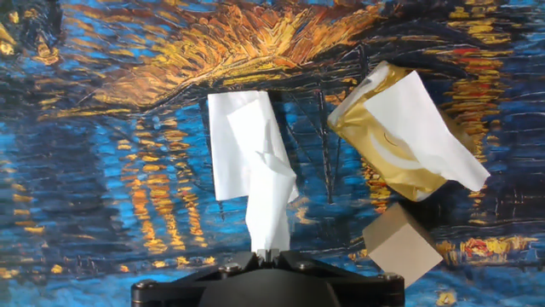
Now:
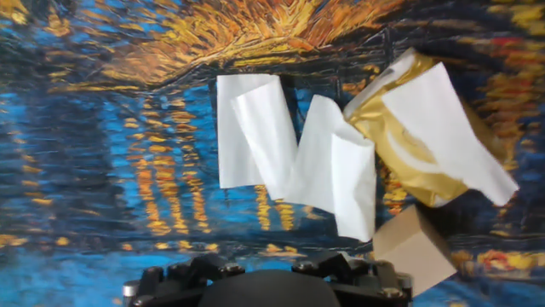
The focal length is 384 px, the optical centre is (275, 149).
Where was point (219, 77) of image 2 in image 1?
[209, 95]
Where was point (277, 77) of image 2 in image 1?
[265, 92]
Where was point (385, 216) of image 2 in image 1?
[372, 215]
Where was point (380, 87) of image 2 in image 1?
[360, 95]
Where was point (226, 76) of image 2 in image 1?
[216, 94]
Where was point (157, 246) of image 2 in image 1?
[155, 264]
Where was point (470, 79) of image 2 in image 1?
[438, 85]
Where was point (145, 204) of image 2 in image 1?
[140, 223]
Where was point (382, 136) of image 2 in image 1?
[366, 140]
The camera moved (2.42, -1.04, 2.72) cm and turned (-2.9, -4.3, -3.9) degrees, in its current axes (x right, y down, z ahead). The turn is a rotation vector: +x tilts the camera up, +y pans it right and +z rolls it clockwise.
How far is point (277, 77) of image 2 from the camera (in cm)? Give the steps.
Same point in image 1: (265, 92)
Lens distortion: small
Corrected for the turn = (265, 92) rotated by (2.9, 4.3, 3.9) degrees = (298, 72)
Parallax in x = 298 − 277 = 21 px
Pixels from centre = 298 − 275 = 23 px
Depth = (focal length × move right − pixels from centre × move ahead) / parallax = (384 × 2.42 − 23 × 2.72) / 21 = (929.28 − 62.56) / 21 = 866.72 / 21 = 41.3 cm
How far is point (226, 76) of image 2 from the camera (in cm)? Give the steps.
Same point in image 1: (216, 94)
Lens distortion: small
Corrected for the turn = (216, 94) rotated by (2.9, 4.3, 3.9) degrees = (249, 72)
Parallax in x = 249 − 226 = 23 px
Pixels from centre = 249 − 275 = -26 px
Depth = (focal length × move right − pixels from centre × move ahead) / parallax = (384 × 2.42 − (-26) × 2.72) / 23 = (929.28 − (-70.72)) / 23 = 1000 / 23 = 43.5 cm
